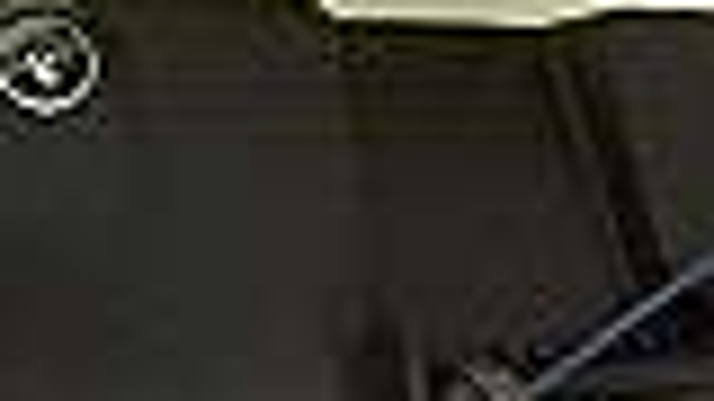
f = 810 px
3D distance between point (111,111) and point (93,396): 15.8 cm
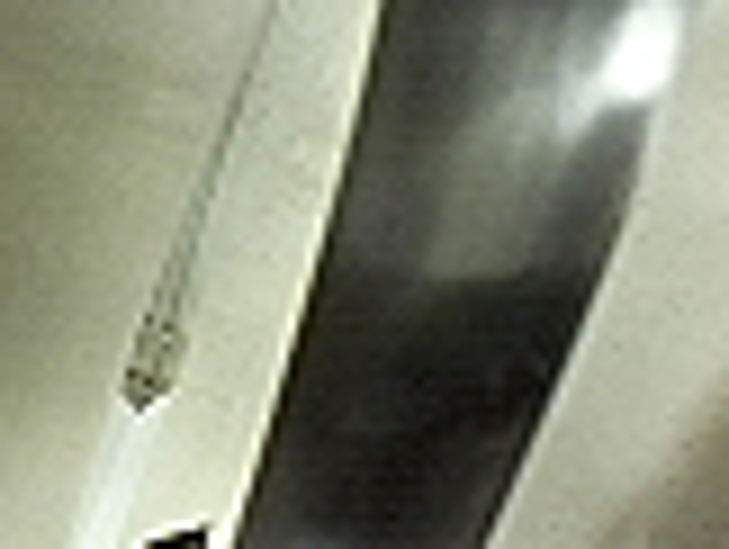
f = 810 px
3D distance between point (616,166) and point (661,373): 64.6 cm
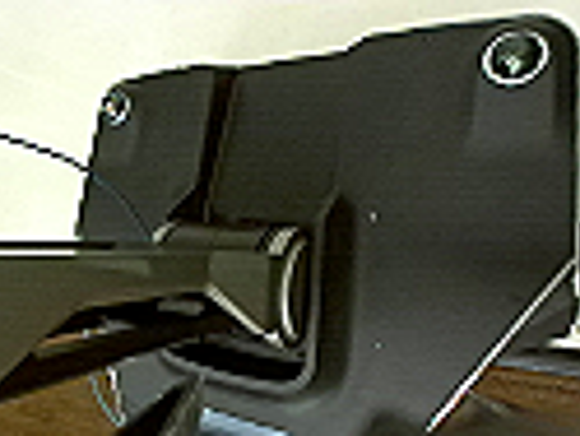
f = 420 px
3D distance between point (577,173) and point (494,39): 15.5 cm
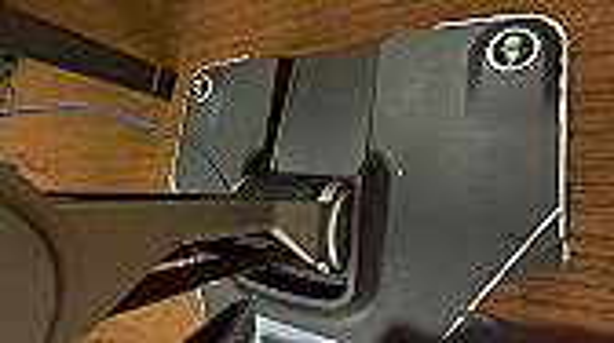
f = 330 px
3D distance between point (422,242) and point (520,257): 10.9 cm
